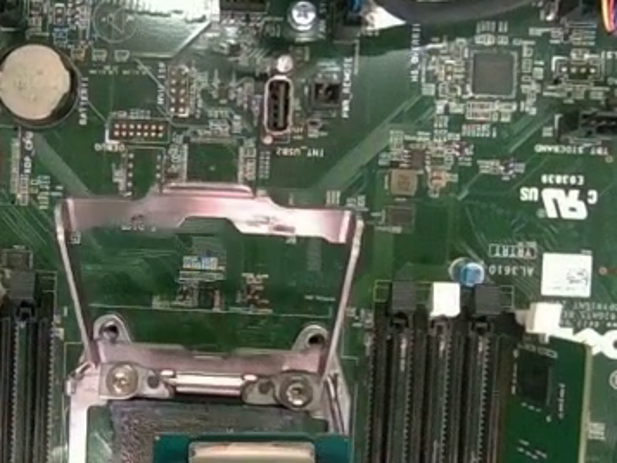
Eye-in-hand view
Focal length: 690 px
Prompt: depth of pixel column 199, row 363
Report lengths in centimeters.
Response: about 18.0 centimeters

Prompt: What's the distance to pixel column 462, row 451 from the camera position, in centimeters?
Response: about 18.8 centimeters

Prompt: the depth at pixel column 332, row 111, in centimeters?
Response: about 18.7 centimeters

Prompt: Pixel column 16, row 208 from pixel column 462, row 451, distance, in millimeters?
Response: about 137 millimeters

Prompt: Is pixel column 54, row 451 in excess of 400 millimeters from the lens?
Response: no

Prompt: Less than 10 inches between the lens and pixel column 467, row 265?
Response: yes

